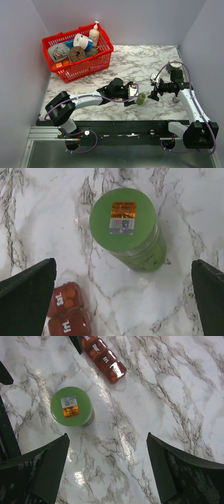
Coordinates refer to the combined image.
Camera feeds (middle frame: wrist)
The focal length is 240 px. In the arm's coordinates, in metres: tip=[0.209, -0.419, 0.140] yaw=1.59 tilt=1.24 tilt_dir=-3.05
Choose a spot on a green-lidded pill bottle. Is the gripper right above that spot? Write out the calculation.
Green-lidded pill bottle: at (122, 222)
Spot straight below the gripper: (152, 291)
Error right in the image ≈ -0.003 m
Error up in the image ≈ 0.035 m
Image right, in the arm's axes = (cos(yaw), sin(yaw)) = (cos(1.59), sin(1.59)) = (-0.019, 1.000)
Image up, in the arm's axes = (-sin(yaw), cos(yaw)) = (-1.000, -0.019)
Move = error right · image right + error up · image up = -0.003 · (-0.019, 1.000) + 0.035 · (-1.000, -0.019) = (-0.035, -0.004) m
New position = tip + move = (0.209, -0.419) + (-0.035, -0.004) = (0.174, -0.423) m
Distance to move = √((-0.035)² + (-0.004)²) = 0.035 m
Lined up (within 0.02 m)? 0.035 ≥ 0.02, so no
